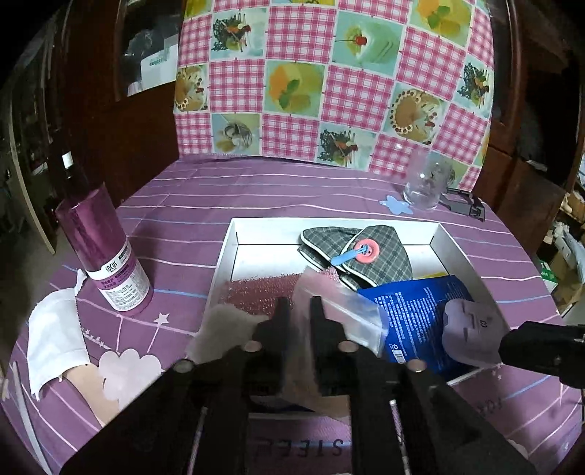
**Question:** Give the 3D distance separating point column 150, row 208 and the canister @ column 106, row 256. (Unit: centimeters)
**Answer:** 23.9 centimeters

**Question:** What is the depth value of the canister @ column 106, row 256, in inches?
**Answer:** 5.4 inches

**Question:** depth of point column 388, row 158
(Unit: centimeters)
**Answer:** 44.6 centimeters

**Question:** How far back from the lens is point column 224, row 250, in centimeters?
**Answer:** 20.7 centimeters

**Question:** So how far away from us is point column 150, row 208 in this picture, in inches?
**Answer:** 13.3 inches

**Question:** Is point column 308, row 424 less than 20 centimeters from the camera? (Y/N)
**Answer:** Y

